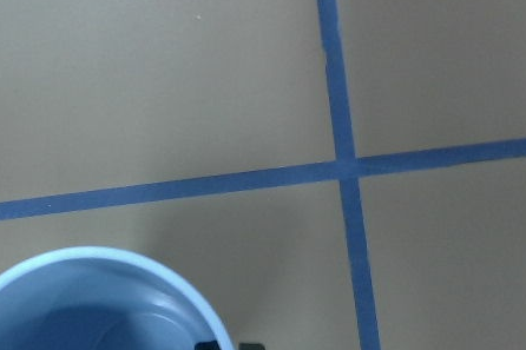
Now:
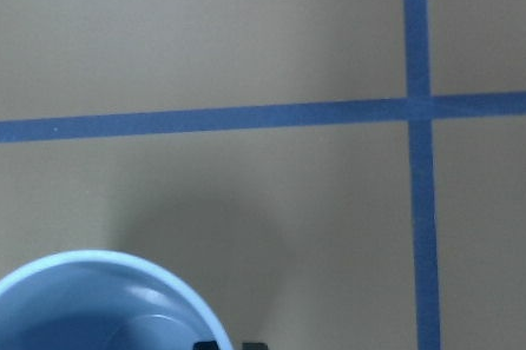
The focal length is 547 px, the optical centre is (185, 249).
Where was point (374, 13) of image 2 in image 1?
[304, 93]
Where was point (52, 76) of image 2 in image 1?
[44, 162]
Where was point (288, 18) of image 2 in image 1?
[234, 102]
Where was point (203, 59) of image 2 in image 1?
[167, 140]
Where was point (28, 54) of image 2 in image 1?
[24, 145]
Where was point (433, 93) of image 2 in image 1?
[357, 156]
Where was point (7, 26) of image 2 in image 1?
[5, 124]
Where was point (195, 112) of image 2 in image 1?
[163, 184]
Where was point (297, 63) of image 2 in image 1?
[244, 138]
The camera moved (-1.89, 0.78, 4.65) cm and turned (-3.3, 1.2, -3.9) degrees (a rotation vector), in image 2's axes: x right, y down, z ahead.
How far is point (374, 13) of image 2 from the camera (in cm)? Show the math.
In image 1: (304, 93)
Lens distortion: small
Corrected for the turn = (304, 93) rotated by (3.3, -1.2, 3.9) degrees = (306, 67)
Disparity in x = 306 - 374 = -68 px
Pixels from centre = 306 - 185 = 121 px
Depth = (focal length * move right - pixels from centre * move ahead) / disparity = (547 * (-1.89) - 121 * 4.65) / (-68) = (-1033.83 - 562.65) / (-68) = -1596.48 / (-68) = 23.5 cm
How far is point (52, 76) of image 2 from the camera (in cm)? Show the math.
In image 1: (44, 162)
Lens distortion: small
Corrected for the turn = (44, 162) rotated by (3.3, -1.2, 3.9) degrees = (37, 119)
Disparity in y = 119 - 76 = 43 px
Pixels from centre = 119 - 249 = -130 px
Depth = (focal length * move down - pixels from centre * move ahead) / disparity = (547 * 0.78 - (-130) * 4.65) / 43 = (426.66 - (-604.5)) / 43 = 1031.16 / 43 = 24.0 cm
